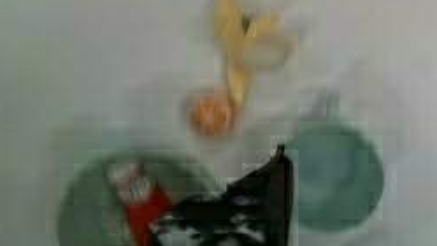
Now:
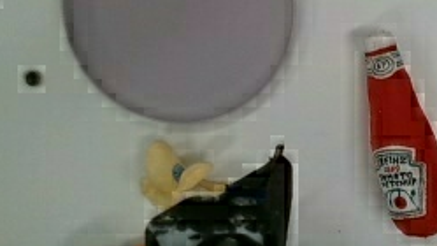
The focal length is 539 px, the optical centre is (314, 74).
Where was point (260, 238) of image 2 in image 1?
on the gripper
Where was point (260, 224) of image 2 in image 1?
on the gripper
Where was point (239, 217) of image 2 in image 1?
on the gripper
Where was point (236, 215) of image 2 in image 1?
on the gripper
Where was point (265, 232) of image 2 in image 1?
on the gripper
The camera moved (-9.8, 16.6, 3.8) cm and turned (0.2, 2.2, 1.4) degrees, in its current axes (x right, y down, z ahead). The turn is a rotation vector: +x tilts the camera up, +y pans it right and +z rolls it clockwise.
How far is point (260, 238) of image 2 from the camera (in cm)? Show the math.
Match in image 1: it moves with the camera, so can't triangulate
Estimated depth ≈ 10.9 cm
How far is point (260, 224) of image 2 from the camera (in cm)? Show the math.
Match in image 1: it moves with the camera, so can't triangulate
Estimated depth ≈ 11.2 cm
